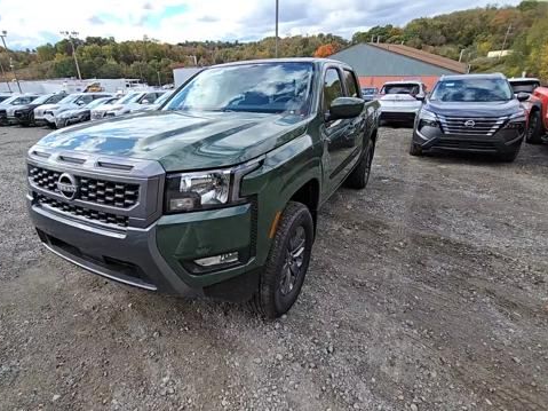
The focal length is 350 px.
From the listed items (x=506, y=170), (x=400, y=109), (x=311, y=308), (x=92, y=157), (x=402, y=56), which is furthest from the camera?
(x=402, y=56)

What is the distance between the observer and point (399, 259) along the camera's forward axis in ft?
11.3

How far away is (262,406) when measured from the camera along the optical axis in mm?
1860

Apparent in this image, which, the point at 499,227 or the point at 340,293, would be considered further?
the point at 499,227

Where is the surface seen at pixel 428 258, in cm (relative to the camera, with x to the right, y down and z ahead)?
(146, 50, 350)

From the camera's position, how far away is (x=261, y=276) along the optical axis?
2149 millimetres

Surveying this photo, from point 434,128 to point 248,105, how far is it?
16.7 feet

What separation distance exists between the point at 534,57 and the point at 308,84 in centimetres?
5012

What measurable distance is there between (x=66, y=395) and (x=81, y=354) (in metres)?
0.31

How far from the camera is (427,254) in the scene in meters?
3.57

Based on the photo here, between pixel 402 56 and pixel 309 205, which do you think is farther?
pixel 402 56

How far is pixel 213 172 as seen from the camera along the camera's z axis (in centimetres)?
177

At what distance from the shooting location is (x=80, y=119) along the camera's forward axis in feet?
45.0

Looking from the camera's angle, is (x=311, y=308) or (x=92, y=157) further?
(x=311, y=308)

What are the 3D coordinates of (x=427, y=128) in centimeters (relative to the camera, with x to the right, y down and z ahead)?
(289, -147, 698)

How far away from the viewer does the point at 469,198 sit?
522 centimetres

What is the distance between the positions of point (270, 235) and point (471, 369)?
143cm

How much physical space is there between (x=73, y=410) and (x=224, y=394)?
2.63 ft

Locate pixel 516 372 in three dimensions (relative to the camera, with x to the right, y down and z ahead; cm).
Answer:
(140, 97, 218)

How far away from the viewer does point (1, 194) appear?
515 centimetres

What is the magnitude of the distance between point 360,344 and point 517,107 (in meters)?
6.40

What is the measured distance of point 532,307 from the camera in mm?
2813

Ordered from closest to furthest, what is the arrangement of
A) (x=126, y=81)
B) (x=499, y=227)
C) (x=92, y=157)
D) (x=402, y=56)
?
1. (x=92, y=157)
2. (x=499, y=227)
3. (x=402, y=56)
4. (x=126, y=81)
